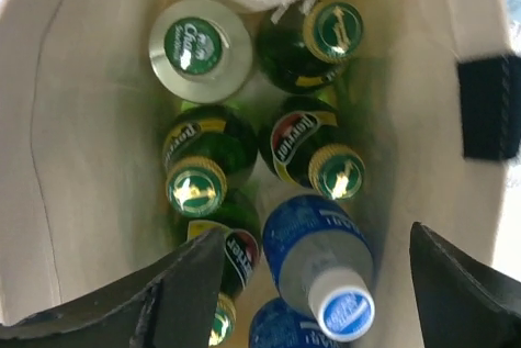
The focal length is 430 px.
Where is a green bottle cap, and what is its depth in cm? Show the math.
Location: (195, 184)
Endpoints: (174, 208), (217, 165)
Size in pixels = sqrt((217 - 174)^2 + (208 - 165)^2) = 61 px
Actual size: about 2.8 cm
Distance = focal length * actual size / size in pixels = 430 * 2.8 / 61 = 19.7 cm
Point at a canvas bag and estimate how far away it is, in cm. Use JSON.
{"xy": [78, 110], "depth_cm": 16.4}
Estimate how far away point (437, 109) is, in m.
0.185
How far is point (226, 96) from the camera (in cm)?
26.0
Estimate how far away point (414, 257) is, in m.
0.140
